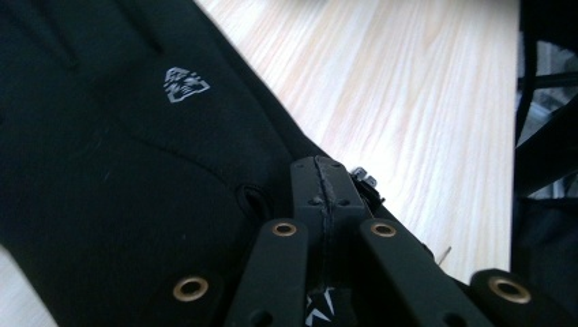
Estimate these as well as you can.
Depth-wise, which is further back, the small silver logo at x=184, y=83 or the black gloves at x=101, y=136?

small silver logo

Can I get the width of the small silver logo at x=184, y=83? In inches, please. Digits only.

0.6

